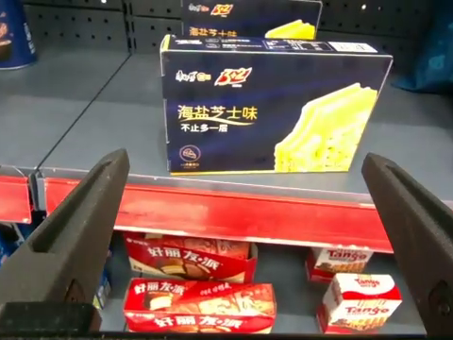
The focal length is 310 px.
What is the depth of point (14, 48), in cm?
39.8
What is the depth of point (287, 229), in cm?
24.2
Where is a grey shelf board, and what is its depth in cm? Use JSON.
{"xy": [414, 135], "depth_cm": 30.5}
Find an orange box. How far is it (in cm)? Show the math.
Position in the image: (177, 306)
Edge pixels: (125, 305), (276, 306)
Size in pixels = sqrt((276 - 125)**2 + (306 - 305)**2) = 151 px
Real size ~ 21.4 cm
Distance = focal length * real size / size in pixels = 310 * 21.4 / 151 = 43.9 cm
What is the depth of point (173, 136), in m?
0.225
